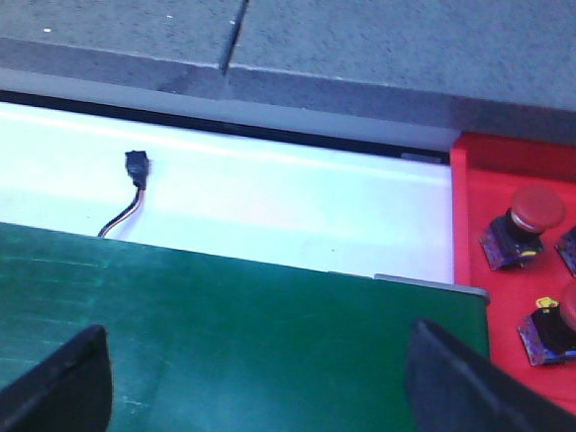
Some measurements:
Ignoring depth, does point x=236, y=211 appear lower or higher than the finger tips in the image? Point x=236, y=211 is higher in the image.
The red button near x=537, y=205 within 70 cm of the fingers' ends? Yes.
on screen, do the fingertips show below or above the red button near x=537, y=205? In the frame, the fingertips are below the red button near x=537, y=205.
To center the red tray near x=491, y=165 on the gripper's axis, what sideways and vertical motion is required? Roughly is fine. The alignment correction needed for the red tray near x=491, y=165 in the gripper's frame is 22 cm to the right and 4 cm down.
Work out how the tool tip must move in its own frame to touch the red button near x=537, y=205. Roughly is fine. It's 20 cm to the right, 4 cm down and 25 cm forward.
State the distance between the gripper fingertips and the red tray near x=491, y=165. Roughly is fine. Close to 42 cm.
